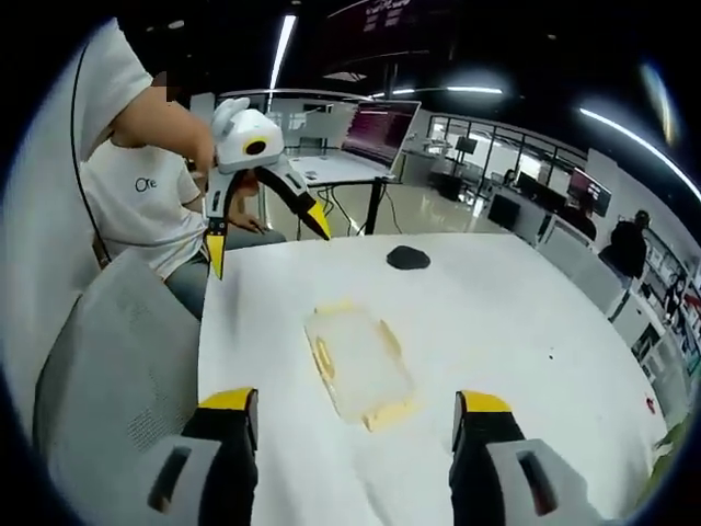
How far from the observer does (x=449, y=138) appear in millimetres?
4180

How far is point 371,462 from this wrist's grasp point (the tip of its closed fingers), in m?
0.157

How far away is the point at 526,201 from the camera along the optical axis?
286.7cm

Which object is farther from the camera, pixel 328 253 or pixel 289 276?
pixel 328 253

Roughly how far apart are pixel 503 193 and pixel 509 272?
3.894 meters

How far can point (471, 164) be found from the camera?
12.840ft

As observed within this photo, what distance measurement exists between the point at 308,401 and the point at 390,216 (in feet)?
9.060

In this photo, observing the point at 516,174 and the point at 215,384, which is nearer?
the point at 215,384

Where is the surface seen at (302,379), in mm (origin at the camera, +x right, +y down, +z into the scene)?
(-62, 127, 270)

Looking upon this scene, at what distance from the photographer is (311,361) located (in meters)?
0.295

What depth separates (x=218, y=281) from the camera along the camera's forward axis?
0.396m

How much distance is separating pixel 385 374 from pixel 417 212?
123.29 inches

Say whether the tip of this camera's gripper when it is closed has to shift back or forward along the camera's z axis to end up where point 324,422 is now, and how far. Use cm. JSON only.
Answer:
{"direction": "forward", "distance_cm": 10.0}

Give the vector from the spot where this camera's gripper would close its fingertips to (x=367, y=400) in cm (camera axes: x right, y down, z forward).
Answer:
(0.8, 9.3, 12.8)

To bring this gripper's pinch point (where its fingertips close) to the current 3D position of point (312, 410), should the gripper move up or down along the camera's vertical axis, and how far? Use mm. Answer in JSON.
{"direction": "down", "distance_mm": 98}

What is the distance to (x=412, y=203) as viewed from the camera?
11.181 ft

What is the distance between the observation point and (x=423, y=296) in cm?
43.6

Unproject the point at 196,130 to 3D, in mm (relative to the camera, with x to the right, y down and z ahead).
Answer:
(-221, -212, 222)

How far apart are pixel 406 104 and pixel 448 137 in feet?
16.420

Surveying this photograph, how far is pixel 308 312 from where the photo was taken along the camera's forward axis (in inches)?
14.41

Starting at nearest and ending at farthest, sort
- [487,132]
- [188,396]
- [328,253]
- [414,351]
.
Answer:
1. [188,396]
2. [414,351]
3. [328,253]
4. [487,132]

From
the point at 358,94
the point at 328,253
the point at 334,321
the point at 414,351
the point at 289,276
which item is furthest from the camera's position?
the point at 358,94

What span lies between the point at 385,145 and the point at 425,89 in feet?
17.319

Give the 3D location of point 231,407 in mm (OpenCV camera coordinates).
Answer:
(-52, 56, 80)

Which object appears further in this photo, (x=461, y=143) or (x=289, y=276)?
(x=461, y=143)

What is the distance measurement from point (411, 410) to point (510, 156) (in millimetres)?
5077

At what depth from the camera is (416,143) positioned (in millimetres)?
4434
